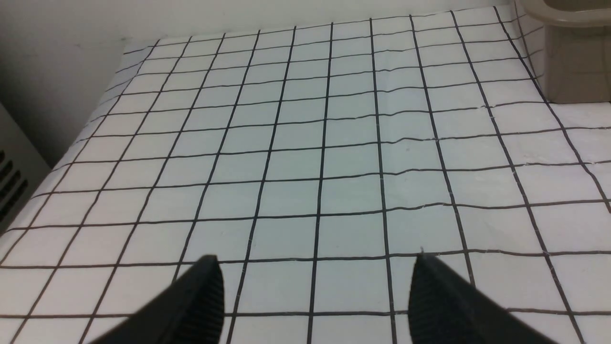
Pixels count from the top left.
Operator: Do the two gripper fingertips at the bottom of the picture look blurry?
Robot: Yes, both fingertips look blurry.
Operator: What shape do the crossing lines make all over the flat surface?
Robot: Four-sided grid cells
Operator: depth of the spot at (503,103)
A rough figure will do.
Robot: about 15 inches
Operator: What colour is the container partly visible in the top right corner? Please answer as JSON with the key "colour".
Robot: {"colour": "brown"}
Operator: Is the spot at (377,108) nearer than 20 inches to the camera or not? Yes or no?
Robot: yes
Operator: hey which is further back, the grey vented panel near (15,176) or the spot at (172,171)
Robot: the grey vented panel near (15,176)
